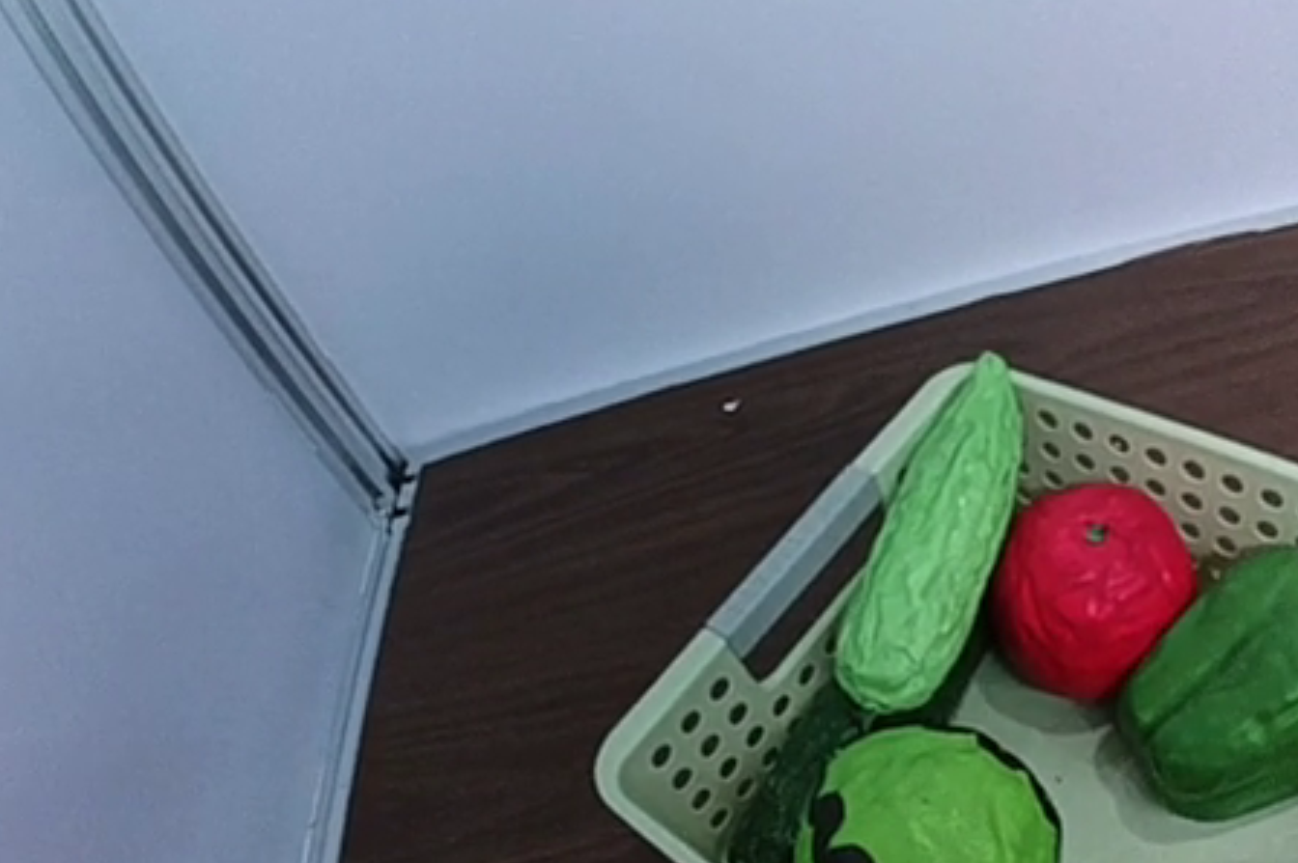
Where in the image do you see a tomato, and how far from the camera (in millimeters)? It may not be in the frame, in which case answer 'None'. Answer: column 1093, row 586, 300 mm
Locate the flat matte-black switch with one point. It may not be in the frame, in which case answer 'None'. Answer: None
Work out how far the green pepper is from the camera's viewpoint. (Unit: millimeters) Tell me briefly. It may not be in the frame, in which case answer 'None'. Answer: Close to 263 mm.
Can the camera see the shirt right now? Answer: No.
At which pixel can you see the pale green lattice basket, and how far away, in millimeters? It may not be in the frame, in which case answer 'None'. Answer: column 699, row 806, 322 mm
